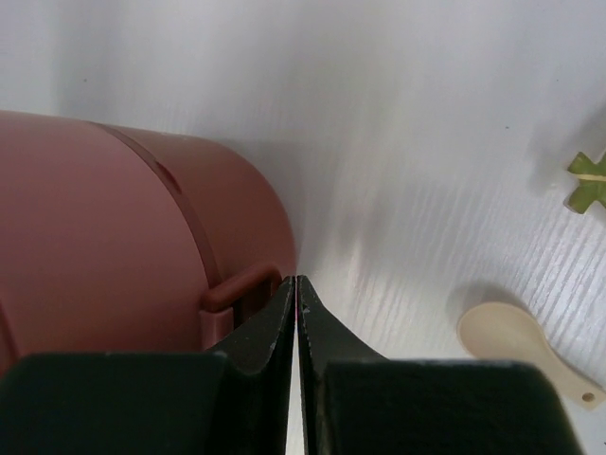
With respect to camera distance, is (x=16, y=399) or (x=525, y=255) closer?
(x=16, y=399)

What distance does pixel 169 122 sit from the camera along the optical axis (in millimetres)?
241

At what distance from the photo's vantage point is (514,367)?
3.4 centimetres

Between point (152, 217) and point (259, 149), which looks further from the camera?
point (259, 149)

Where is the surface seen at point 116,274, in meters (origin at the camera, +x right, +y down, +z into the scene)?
(-0.048, 0.011, 0.095)

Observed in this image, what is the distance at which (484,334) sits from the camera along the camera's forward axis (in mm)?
180

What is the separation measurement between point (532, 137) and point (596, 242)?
5.5cm

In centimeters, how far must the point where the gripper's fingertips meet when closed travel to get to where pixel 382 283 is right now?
7.5

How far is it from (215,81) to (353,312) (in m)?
0.16

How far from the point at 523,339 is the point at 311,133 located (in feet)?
0.49

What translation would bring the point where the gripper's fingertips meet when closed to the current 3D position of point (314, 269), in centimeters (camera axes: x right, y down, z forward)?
(1.1, 0.3, 7.1)

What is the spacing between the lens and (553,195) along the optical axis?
169 mm

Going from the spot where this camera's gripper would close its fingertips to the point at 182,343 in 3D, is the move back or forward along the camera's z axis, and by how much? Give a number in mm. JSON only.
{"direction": "back", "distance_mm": 41}

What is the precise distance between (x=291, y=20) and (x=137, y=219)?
151mm

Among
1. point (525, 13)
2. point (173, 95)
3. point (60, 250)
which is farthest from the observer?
point (173, 95)

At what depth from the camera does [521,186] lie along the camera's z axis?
174 mm

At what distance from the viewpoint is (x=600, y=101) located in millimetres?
158

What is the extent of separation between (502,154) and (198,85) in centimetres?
17.7

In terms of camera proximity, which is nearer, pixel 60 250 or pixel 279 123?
pixel 60 250

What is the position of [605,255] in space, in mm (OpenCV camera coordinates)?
(137, 11, 166)

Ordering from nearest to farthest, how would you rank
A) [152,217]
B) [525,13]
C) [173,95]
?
1. [152,217]
2. [525,13]
3. [173,95]

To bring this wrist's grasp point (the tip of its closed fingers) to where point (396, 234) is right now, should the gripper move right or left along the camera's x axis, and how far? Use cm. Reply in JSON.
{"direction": "right", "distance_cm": 5.4}

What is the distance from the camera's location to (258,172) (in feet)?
0.68

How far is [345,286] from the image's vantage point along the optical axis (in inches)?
8.45

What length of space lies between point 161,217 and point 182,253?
1.3 cm

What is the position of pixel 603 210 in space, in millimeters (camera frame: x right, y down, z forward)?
(134, -9, 163)

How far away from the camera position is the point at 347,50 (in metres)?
0.19
